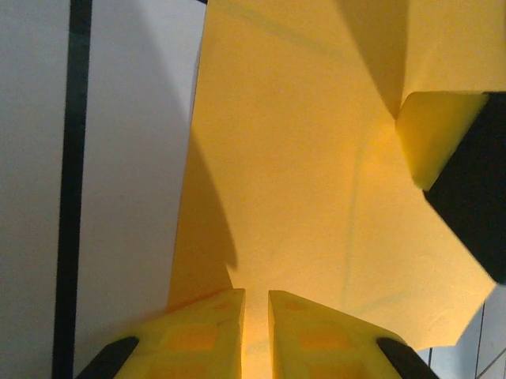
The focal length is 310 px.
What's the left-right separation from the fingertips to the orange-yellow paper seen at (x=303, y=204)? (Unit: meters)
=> 0.016m to the right
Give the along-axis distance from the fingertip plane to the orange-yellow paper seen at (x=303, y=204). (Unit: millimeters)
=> Around 27mm
